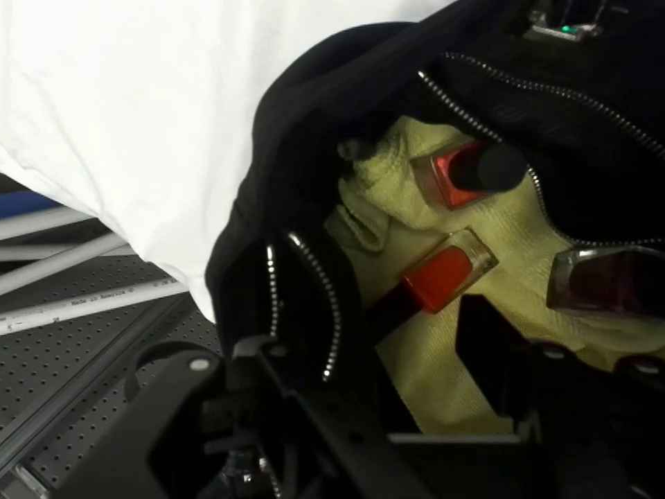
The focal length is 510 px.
The camera sees the point at [74, 168] at a depth of 42.1 centimetres.
Seen from the camera, the point at [554, 248] lies at a depth of 23.6 centimetres.
Measured from the camera, the point at [120, 169] is 39.7 centimetres away.
The actual distance between the point at [554, 248] and the point at [85, 184] is close to 36.7 centimetres.
Looking through the camera, the point at [10, 150] is about 45.1 centimetres away.
A straight line from the point at [74, 168] to the point at [10, 150] would be 8.7 centimetres long.
